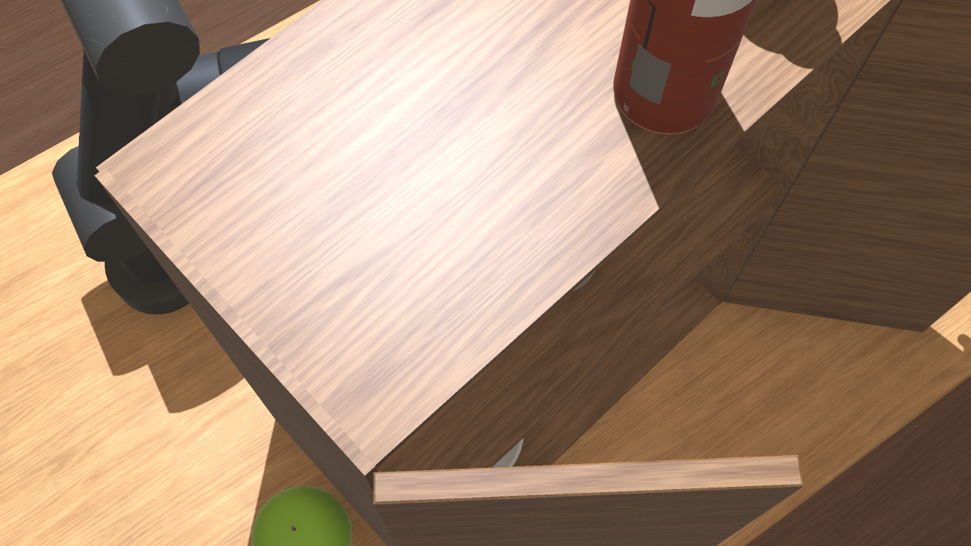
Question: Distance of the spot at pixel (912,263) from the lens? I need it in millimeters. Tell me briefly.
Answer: About 865mm from the camera.

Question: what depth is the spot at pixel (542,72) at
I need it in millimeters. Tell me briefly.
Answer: It's 540mm away.

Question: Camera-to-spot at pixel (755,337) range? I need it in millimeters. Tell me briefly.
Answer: I'd say 995mm.

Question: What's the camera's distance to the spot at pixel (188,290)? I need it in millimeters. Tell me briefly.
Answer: Somewhere near 565mm.

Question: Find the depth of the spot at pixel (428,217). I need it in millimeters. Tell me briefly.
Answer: Close to 509mm.

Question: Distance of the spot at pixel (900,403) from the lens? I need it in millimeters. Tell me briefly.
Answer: It's 971mm away.

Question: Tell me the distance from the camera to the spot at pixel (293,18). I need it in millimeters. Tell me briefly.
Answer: The camera is 1132mm from the spot at pixel (293,18).

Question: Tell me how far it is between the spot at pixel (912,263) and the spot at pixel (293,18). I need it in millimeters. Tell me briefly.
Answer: Estimated: 672mm.

